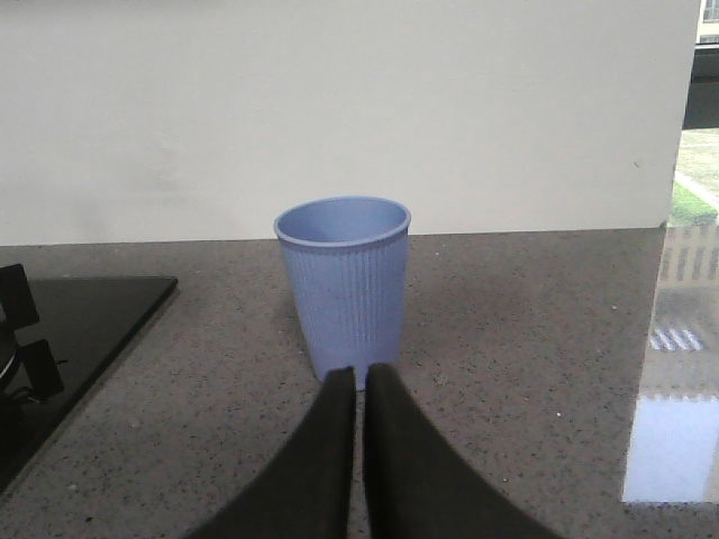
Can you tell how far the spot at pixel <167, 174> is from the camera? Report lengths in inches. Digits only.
22.6
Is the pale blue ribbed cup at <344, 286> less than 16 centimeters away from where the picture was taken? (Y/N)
N
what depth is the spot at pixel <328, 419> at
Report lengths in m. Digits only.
0.087
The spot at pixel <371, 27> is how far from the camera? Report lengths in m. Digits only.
0.499
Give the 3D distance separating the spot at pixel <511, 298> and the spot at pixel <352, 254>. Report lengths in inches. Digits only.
7.9
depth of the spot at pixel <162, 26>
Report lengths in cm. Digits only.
51.5
